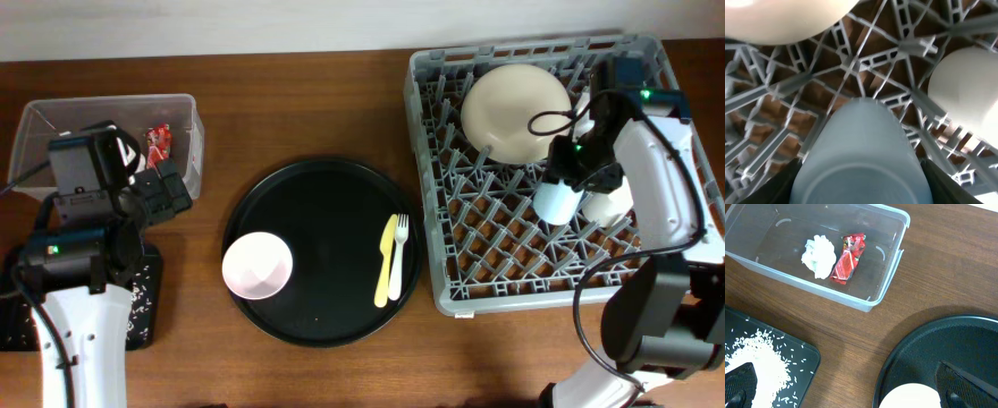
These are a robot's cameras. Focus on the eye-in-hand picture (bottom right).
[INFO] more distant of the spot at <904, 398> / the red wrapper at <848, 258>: The red wrapper at <848, 258>
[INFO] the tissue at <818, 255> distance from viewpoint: 0.37 m
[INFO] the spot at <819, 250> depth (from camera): 0.37 m
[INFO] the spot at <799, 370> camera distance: 0.34 m
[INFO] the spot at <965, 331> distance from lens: 0.37 m
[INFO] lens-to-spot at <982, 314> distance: 0.39 m
